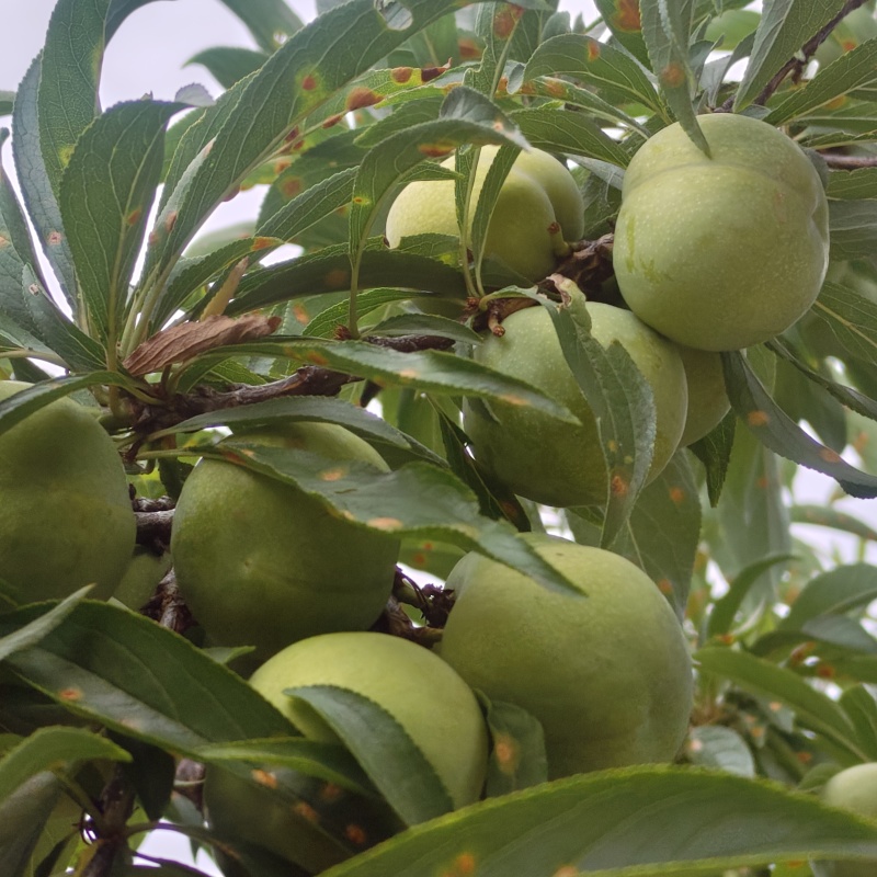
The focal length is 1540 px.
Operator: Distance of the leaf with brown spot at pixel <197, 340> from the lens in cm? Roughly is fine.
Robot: 31
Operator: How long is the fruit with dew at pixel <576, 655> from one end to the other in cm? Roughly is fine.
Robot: 5
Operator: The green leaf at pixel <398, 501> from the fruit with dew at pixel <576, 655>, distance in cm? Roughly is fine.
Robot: 5
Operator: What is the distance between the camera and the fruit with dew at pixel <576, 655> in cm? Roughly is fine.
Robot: 29
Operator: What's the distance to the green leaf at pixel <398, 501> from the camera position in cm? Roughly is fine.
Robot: 27
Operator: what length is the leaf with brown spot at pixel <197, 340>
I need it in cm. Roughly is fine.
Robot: 3
